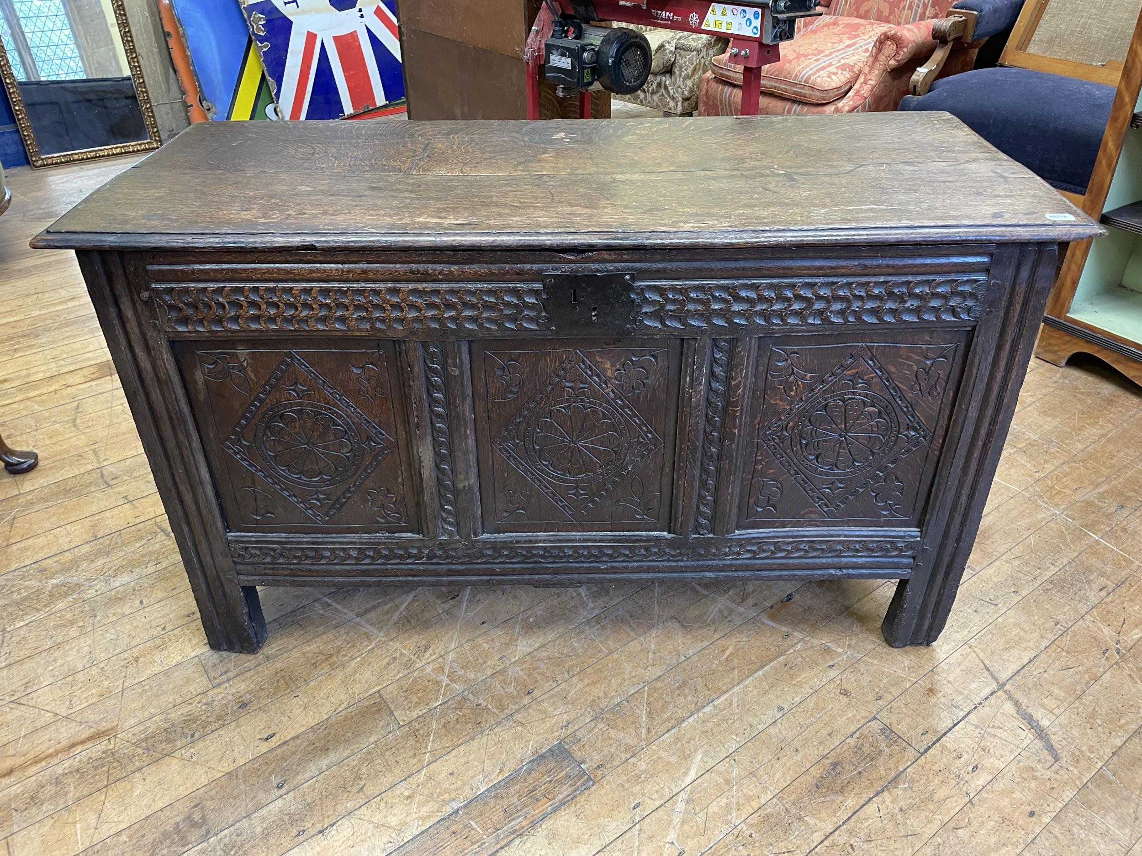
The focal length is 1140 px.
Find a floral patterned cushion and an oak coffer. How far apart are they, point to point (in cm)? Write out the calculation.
Floral patterned cushion: at (814, 60), depth: about 302.9 cm
Oak coffer: at (577, 345), depth: about 137.1 cm
Gap in the image plane: about 108.3 cm
Depth gap = 302.9 - 137.1 = 165.8 cm
Straight-line distance = sqrt(gap in the image plane^2 + depth gap^2) = sqrt(108.3^2 + 165.8^2) = 198.0 cm
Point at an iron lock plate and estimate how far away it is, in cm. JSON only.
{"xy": [590, 304], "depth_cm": 132.1}
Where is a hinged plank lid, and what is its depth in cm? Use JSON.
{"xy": [569, 184], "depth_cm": 141.6}
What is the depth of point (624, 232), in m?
1.270
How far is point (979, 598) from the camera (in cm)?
167.9
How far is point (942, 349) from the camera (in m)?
1.366
